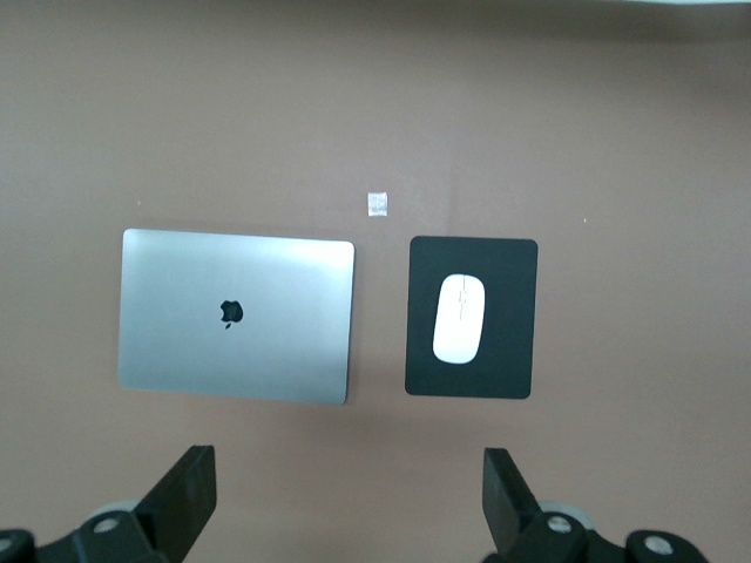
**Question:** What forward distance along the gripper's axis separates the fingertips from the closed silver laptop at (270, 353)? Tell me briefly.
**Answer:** About 42.2 centimetres.

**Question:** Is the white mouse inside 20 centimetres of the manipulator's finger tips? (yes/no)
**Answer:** no

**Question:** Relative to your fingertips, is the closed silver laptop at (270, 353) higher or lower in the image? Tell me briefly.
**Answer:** In the image, the closed silver laptop at (270, 353) appears higher than the fingertips.

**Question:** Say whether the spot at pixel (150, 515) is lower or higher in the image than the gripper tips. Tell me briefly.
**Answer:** In the image, the spot at pixel (150, 515) appears lower than the gripper tips.

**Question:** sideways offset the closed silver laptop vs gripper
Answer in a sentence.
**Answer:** I'd say 13.2 centimetres to the left.

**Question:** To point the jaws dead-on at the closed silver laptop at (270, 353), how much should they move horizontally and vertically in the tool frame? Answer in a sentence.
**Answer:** Move the gripper 13.2 centimetres to the left and 6.2 centimetres down.

